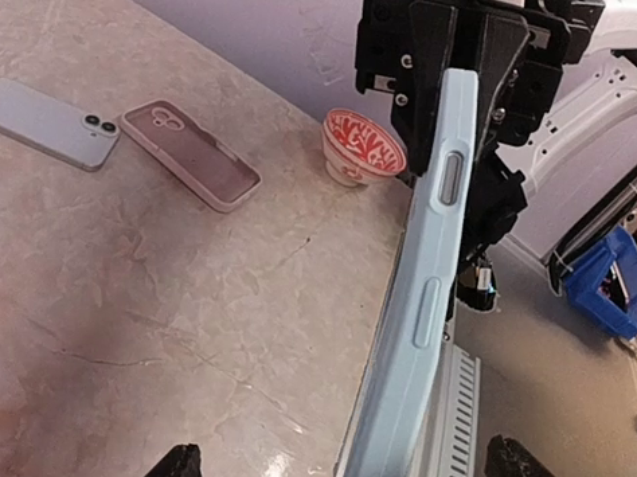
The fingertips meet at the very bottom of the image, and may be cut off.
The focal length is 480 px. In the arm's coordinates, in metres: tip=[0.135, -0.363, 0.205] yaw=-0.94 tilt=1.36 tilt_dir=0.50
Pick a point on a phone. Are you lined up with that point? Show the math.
Phone: at (58, 129)
Spot straight below the gripper: (344, 466)
Offset right in the picture ≈ -0.180 m
Offset up in the picture ≈ 0.307 m
Picture right, in the arm's axes = (cos(yaw), sin(yaw)) = (cos(-0.94), sin(-0.94)) = (0.590, -0.808)
Picture up, in the arm's axes = (-sin(yaw), cos(yaw)) = (0.808, 0.590)
Move = offset right × picture right + offset up × picture up = -0.180 × (0.590, -0.808) + 0.307 × (0.808, 0.590) = (0.142, 0.327) m
Target = tip + move = (0.135, -0.363) + (0.142, 0.327) = (0.277, -0.036) m
Length of the move = √(0.142² + 0.327²) = 0.357 m
Lined up (within 0.02 m)? 0.357 ≥ 0.02, so no
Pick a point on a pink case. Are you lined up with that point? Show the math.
Pink case: at (207, 167)
Spot straight below the gripper: (344, 466)
Offset right in the picture ≈ -0.035 m
Offset up in the picture ≈ 0.352 m
Picture right, in the arm's axes = (cos(yaw), sin(yaw)) = (cos(-0.94), sin(-0.94)) = (0.590, -0.808)
Picture up, in the arm's axes = (-sin(yaw), cos(yaw)) = (0.808, 0.590)
Move = offset right × picture right + offset up × picture up = -0.035 × (0.590, -0.808) + 0.352 × (0.808, 0.590) = (0.264, 0.236) m
Target = tip + move = (0.135, -0.363) + (0.264, 0.236) = (0.399, -0.127) m
Length of the move = √(0.264² + 0.236²) = 0.354 m
Lined up (within 0.02 m)? 0.354 ≥ 0.02, so no
